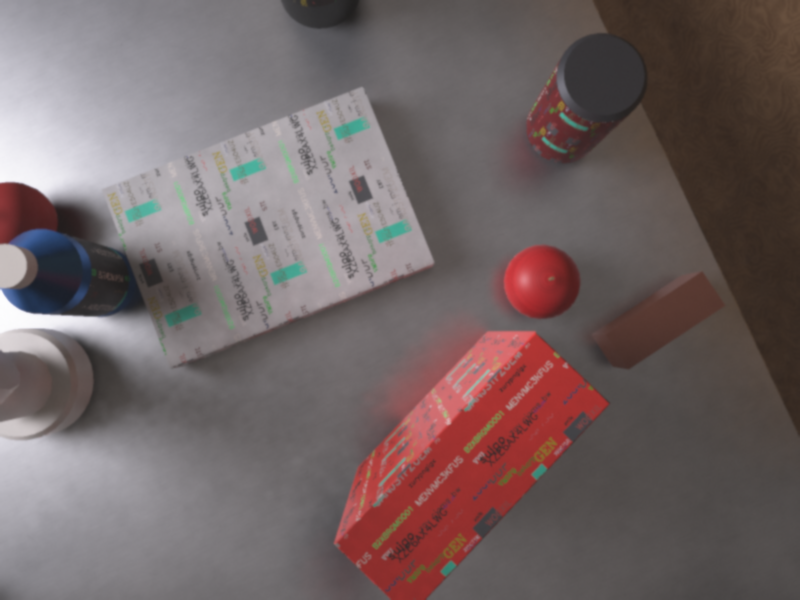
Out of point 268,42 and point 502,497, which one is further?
point 268,42

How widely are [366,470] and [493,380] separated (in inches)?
7.03

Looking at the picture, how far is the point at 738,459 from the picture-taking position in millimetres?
567

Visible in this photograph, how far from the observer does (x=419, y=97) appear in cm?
58.4

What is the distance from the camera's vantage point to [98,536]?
565 millimetres

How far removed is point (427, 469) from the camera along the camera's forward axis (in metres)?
0.364

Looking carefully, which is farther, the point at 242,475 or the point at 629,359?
the point at 242,475

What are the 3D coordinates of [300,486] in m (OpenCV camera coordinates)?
(-0.088, 0.165, 0.567)

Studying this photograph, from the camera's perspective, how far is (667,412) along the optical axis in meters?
0.570

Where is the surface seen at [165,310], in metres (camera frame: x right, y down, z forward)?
(-0.199, 0.009, 0.545)

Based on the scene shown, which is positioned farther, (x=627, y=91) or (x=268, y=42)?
(x=268, y=42)

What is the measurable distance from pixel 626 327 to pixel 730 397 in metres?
0.129

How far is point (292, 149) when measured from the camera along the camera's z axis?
1.809 feet

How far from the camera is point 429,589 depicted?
36.1cm

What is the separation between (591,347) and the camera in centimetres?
57.2

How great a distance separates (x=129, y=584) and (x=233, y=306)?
0.263m

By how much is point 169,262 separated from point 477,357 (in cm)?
27.3
